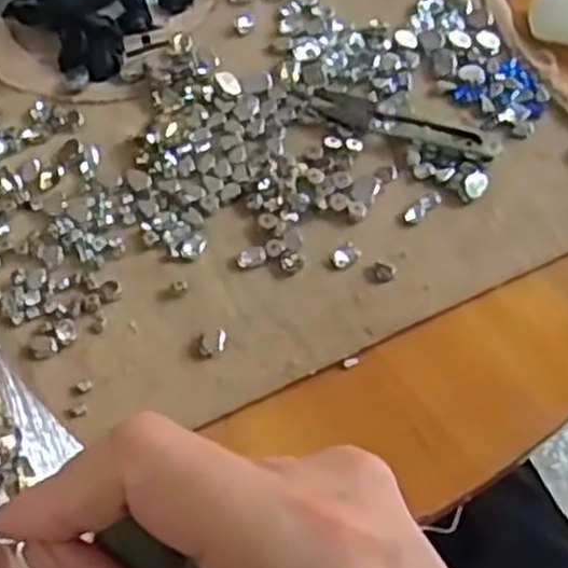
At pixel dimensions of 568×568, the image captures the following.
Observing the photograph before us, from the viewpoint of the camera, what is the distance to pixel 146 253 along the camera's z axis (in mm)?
431

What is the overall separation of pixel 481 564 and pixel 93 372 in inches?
9.17

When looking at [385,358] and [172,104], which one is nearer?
[385,358]

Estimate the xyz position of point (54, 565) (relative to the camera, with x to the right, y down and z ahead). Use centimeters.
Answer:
(-4.9, 6.0, 18.0)

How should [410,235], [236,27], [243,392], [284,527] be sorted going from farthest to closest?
[236,27] → [410,235] → [243,392] → [284,527]

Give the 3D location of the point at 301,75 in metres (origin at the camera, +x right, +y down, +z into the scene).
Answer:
(0.010, -0.118, 0.489)

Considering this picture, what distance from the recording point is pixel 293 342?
1.341 ft

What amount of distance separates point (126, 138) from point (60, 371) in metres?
0.138

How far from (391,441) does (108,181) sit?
7.82 inches

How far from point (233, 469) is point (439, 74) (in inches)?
14.75

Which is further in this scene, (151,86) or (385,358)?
(151,86)

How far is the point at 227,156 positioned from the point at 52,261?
10.9 centimetres

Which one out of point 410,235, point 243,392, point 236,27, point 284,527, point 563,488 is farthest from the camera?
point 563,488

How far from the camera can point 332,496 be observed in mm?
168

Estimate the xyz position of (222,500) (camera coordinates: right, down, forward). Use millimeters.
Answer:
(-12, 41, 162)

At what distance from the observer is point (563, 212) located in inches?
17.61

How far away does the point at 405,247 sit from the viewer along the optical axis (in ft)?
1.431

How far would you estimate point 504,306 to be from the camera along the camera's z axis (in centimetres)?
42.6

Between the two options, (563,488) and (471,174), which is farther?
(563,488)

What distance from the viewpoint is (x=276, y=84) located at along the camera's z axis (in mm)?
485

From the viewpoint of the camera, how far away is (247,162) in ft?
1.500

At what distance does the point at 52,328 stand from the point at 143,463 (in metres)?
0.258

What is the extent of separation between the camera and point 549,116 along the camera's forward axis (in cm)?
47.6
